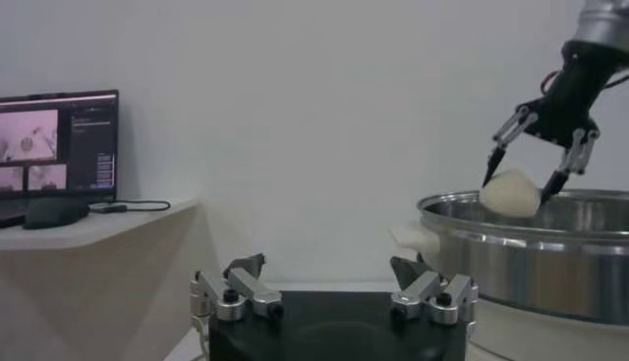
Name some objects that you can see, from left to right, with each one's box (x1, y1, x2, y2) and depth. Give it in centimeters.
black laptop: [0, 90, 119, 228]; 74.9 cm
black computer mouse: [23, 198, 89, 230]; 48.6 cm
black cable: [90, 200, 171, 214]; 60.0 cm
silver metal steamer pot: [418, 190, 629, 326]; 26.8 cm

